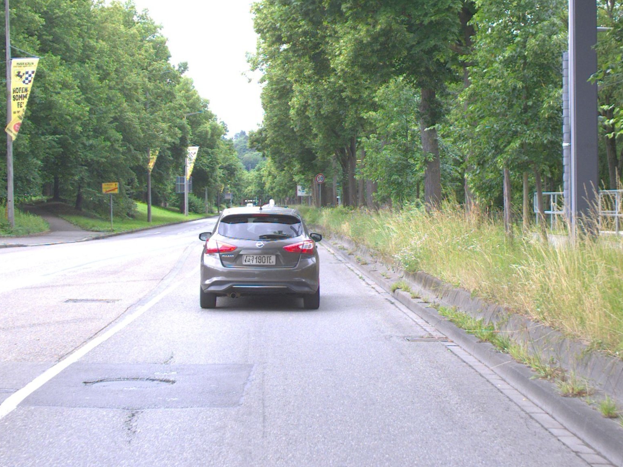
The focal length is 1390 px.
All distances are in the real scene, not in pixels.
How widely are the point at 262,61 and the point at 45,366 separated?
53221 millimetres

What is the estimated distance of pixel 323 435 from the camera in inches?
372

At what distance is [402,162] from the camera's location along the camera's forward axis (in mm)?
48257

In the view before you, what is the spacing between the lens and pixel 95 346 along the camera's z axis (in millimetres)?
14973

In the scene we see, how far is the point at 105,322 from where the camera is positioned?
58.9 ft

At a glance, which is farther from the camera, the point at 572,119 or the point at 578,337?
the point at 572,119

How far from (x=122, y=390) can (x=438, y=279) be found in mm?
11897

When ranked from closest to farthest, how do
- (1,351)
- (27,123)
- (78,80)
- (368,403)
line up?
1. (368,403)
2. (1,351)
3. (27,123)
4. (78,80)

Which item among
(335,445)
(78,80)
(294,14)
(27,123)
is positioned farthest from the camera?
(78,80)

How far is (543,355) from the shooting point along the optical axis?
453 inches

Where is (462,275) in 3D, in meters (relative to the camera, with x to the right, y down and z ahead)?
(2.23, 0.61, 20.47)

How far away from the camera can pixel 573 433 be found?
965cm

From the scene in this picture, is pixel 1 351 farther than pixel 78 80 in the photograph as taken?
No

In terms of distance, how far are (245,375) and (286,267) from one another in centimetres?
704

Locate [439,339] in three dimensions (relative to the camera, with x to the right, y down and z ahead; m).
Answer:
(1.48, 1.22, 16.13)

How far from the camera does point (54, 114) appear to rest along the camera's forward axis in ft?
214

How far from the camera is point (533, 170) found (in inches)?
983

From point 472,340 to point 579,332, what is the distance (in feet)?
10.1

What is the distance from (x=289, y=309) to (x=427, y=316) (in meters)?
2.32

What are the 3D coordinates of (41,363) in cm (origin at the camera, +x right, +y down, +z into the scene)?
(-259, 123, 1331)

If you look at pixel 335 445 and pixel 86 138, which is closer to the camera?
pixel 335 445

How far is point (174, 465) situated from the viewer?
811 centimetres

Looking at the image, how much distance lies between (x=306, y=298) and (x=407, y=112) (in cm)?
2894
